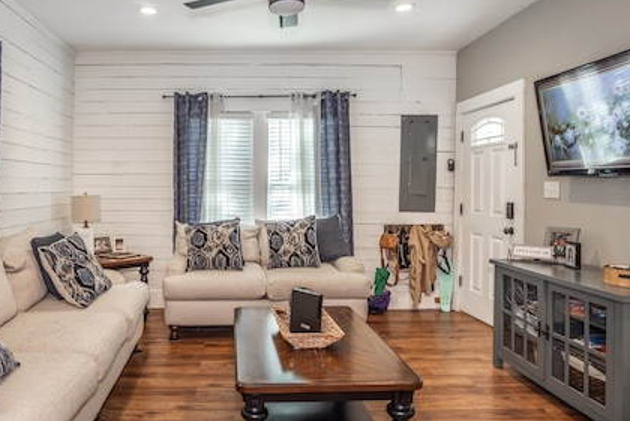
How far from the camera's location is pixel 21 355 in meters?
2.15

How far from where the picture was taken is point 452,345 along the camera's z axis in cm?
414

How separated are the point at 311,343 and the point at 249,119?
10.6ft

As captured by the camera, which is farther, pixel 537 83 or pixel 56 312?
pixel 537 83

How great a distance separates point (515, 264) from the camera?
3.44 m

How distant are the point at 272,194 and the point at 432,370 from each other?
7.99 feet

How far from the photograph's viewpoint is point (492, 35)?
4.60 meters

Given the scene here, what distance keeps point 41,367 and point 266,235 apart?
2896 mm

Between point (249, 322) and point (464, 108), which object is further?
point (464, 108)

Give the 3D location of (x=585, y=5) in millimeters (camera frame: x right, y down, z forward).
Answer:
(1753, -1343, 3454)

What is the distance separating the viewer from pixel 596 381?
2687mm

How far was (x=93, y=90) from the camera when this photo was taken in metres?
4.99

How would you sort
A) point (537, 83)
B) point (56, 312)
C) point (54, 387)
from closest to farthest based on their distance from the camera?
1. point (54, 387)
2. point (56, 312)
3. point (537, 83)

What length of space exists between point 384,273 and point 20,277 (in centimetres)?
335

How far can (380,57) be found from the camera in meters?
5.27

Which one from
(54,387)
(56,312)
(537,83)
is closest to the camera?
(54,387)

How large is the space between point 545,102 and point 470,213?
1645mm

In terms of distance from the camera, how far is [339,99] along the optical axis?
5102 mm

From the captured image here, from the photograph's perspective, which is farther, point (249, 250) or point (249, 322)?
point (249, 250)

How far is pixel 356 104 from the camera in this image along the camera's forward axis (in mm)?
5253

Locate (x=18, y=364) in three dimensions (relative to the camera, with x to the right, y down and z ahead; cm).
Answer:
(-127, 66, 201)

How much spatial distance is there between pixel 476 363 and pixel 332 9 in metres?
2.90

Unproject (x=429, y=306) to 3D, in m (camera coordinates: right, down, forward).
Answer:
(1.18, 1.01, 5.35)
